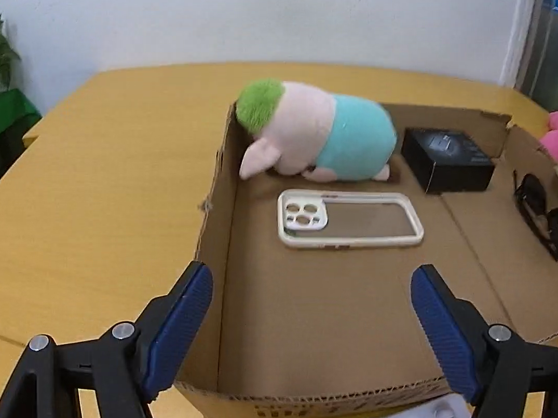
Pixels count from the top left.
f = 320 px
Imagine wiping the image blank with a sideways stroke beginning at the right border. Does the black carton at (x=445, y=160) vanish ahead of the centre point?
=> Yes
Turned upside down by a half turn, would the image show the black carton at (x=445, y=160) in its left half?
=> Yes
